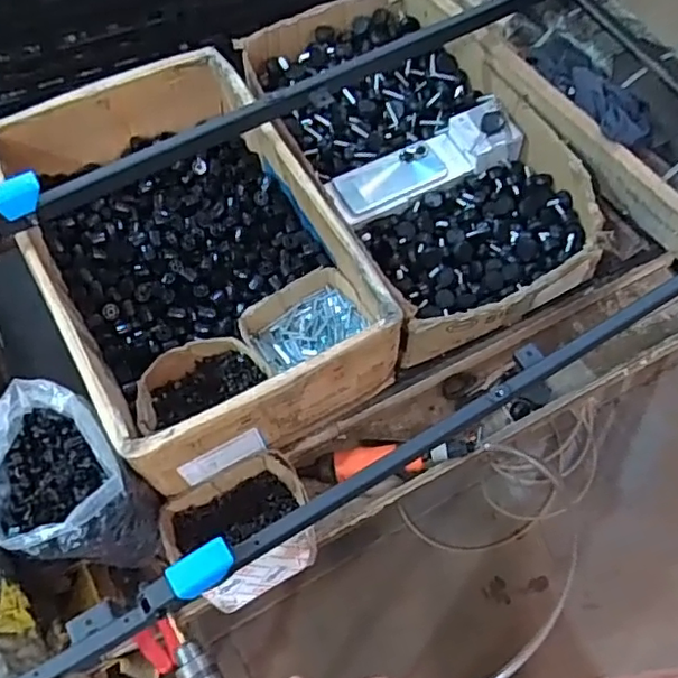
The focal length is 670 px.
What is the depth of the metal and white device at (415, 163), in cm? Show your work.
Edge pixels: (340, 214), (513, 122)
Actual size ~ 29.1 cm
Size in pixels = sqrt((513 - 340)**2 + (214 - 122)**2) = 196 px
Distance = focal length * actual size / size in pixels = 670 * 29.1 / 196 = 99.5 cm
